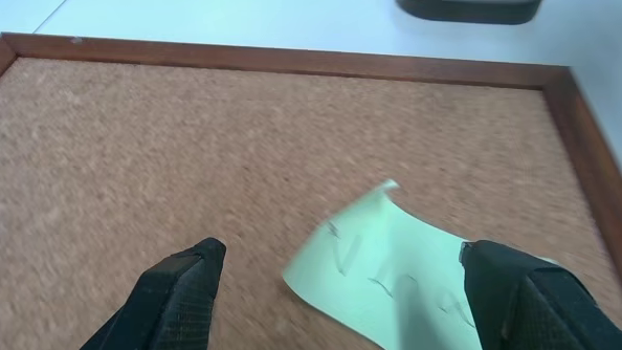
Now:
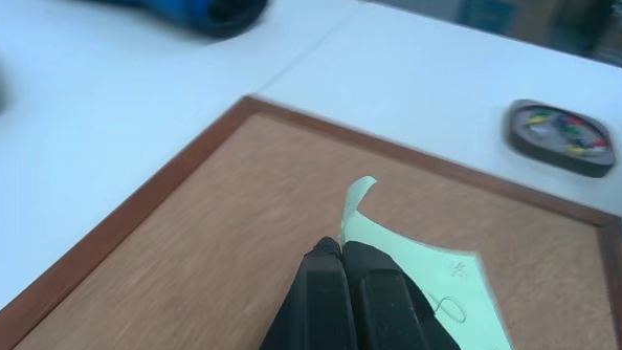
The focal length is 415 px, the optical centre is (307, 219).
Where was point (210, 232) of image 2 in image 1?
out of view
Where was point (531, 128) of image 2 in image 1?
out of view
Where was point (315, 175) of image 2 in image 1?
[121, 128]
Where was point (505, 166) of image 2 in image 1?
[404, 38]
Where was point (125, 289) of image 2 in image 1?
out of view
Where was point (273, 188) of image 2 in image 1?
[51, 169]
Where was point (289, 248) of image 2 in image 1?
[78, 269]
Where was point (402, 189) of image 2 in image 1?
[259, 111]
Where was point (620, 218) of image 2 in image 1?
[567, 69]
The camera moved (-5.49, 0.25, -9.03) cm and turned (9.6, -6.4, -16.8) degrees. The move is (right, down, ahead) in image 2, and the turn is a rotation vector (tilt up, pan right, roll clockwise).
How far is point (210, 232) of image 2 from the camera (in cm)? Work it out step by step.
Same point in image 1: out of view, so can't triangulate
Depth by eye ≈ 23.2 cm
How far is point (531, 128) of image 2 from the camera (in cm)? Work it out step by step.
Same point in image 1: out of view, so can't triangulate
Depth by eye ≈ 36.2 cm
